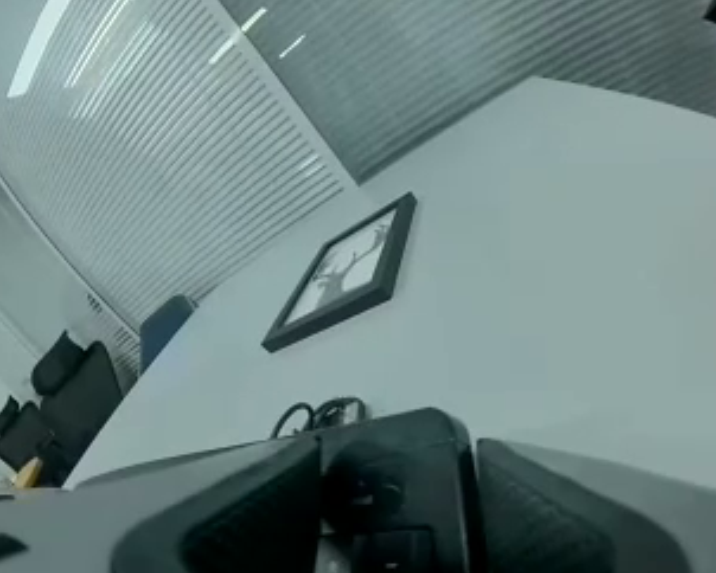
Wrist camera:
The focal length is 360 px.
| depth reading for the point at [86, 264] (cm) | 117.4 |
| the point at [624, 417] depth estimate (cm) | 9.6 |
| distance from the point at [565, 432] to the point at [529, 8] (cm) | 74.8 |
